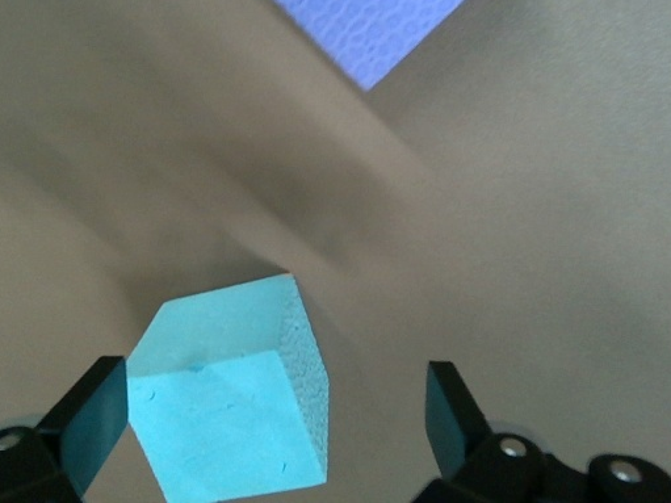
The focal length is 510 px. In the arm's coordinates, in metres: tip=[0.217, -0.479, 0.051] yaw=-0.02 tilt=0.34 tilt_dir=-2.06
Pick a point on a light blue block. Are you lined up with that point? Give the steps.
Light blue block: at (229, 398)
Going straight down, the gripper lands at: (278, 383)
Offset right in the picture ≈ -0.017 m
Offset up in the picture ≈ -0.007 m
Picture right, in the arm's axes = (cos(yaw), sin(yaw)) = (cos(-0.02), sin(-0.02)) = (1.000, -0.020)
Picture up, in the arm's axes = (-sin(yaw), cos(yaw)) = (0.020, 1.000)
Move = offset right · picture right + offset up · picture up = -0.017 · (1.000, -0.020) + (-0.007) · (0.020, 1.000) = (-0.017, -0.007) m
New position = tip + move = (0.217, -0.479) + (-0.017, -0.007) = (0.200, -0.486) m
Length of the move = √((-0.017)² + (-0.007)²) = 0.018 m
Lined up (within 0.02 m)? 0.018 < 0.02, so yes
